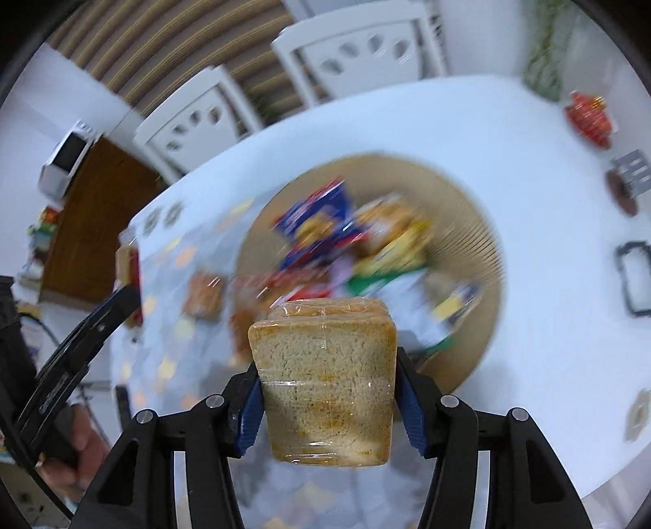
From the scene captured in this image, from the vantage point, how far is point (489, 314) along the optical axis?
175 millimetres

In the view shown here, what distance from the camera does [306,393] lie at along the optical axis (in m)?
0.087

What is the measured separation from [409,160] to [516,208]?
0.159 meters

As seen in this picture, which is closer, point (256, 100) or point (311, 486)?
point (311, 486)

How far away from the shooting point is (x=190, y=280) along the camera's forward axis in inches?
13.45

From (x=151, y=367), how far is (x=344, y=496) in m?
0.396

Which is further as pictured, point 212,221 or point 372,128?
point 212,221

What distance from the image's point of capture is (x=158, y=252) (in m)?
0.457

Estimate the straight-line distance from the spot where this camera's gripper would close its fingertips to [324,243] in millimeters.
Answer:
116

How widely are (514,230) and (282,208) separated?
11.03 inches

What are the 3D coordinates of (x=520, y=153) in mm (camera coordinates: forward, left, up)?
(252, -290, 199)

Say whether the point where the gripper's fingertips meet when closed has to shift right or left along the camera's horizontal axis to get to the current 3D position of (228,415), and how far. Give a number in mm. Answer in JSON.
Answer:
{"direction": "left", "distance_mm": 33}

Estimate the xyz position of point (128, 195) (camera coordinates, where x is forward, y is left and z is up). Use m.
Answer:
(1.201, 1.324, 0.608)

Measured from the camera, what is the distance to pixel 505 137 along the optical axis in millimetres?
266

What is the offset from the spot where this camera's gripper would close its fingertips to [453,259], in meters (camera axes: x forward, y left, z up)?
(0.087, -0.120, 0.062)

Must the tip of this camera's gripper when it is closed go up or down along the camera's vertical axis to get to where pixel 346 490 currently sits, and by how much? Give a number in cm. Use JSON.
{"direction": "down", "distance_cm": 19.8}

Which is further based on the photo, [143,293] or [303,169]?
[143,293]

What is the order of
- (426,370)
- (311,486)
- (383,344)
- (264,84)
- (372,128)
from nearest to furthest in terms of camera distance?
(383,344) → (426,370) → (311,486) → (372,128) → (264,84)

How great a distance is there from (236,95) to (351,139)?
1.285ft

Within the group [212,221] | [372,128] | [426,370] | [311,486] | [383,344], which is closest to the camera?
[383,344]

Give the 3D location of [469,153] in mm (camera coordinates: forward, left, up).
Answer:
(281, -206, 191)

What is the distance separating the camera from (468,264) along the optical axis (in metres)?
0.207

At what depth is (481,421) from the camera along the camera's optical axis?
6.2 centimetres

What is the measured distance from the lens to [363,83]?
449 mm

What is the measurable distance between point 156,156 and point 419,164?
30.33 inches

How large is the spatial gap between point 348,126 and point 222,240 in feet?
0.943

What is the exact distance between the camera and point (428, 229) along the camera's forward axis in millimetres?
218
